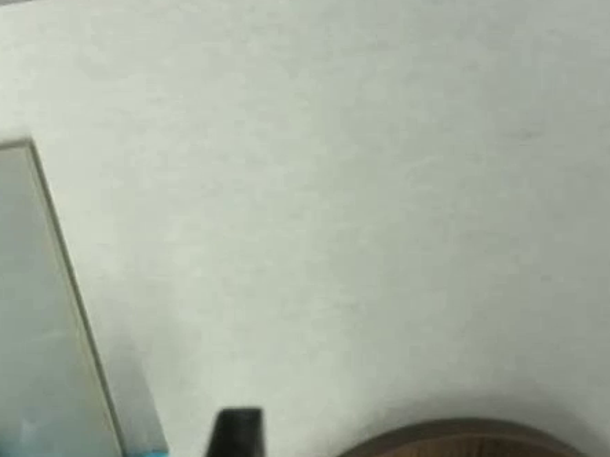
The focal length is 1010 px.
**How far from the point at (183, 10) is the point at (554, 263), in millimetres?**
It's about 164 millimetres.

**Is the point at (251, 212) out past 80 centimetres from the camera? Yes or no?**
No.

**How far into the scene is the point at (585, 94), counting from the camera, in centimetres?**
The depth is 35.9 centimetres.

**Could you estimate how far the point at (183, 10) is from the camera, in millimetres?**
Somewhere near 333 millimetres.

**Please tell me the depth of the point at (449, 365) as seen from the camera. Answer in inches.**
About 15.3 inches.

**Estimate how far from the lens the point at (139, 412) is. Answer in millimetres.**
Its depth is about 381 millimetres.

